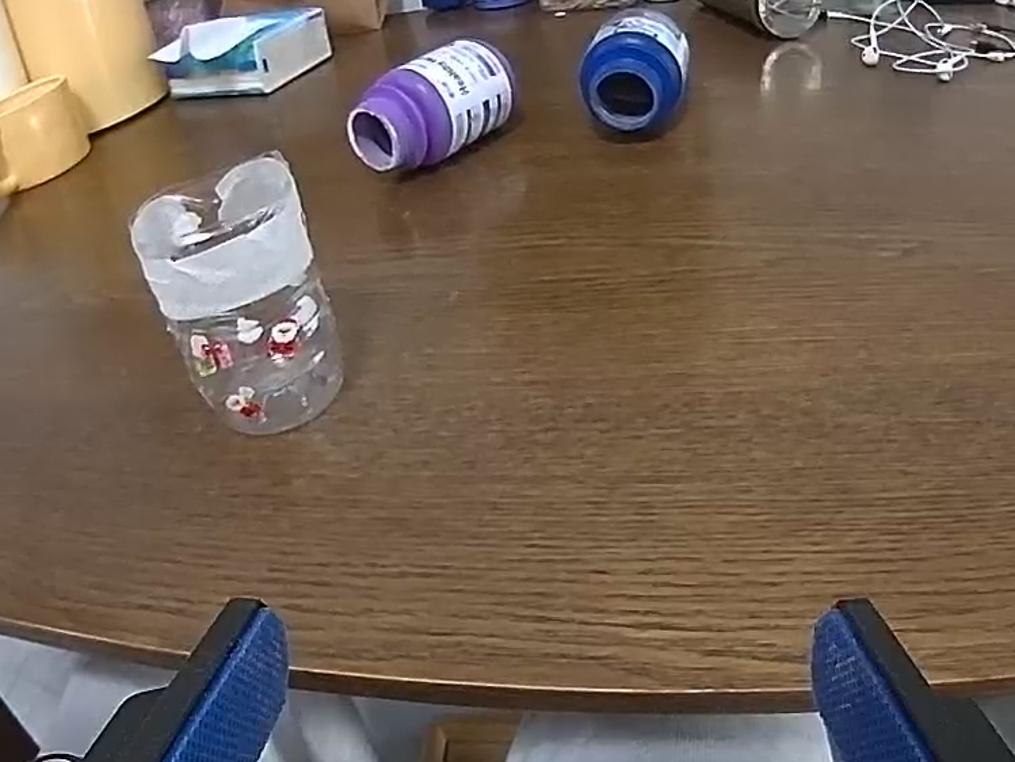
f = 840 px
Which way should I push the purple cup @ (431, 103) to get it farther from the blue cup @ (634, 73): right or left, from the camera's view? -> Left.
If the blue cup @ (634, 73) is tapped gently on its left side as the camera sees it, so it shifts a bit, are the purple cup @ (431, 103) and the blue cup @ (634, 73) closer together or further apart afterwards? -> Further apart.
